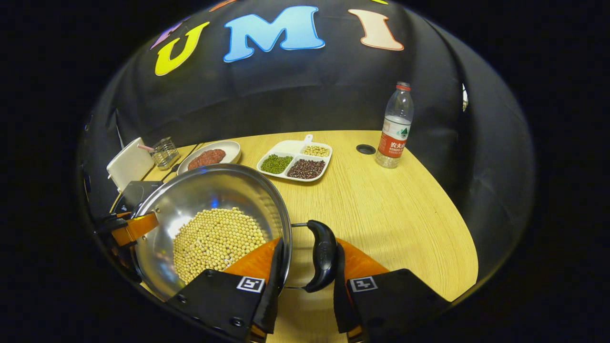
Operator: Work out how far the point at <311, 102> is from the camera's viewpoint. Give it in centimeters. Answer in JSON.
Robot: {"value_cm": 48}
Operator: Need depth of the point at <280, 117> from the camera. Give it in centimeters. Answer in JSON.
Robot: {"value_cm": 52}
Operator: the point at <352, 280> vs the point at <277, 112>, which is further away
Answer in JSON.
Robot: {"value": "point at <277, 112>"}
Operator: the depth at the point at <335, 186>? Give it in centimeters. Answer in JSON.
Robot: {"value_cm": 30}
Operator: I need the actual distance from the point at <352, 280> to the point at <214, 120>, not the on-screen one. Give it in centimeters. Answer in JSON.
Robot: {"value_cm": 67}
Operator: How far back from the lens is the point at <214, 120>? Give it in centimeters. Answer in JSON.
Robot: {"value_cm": 50}
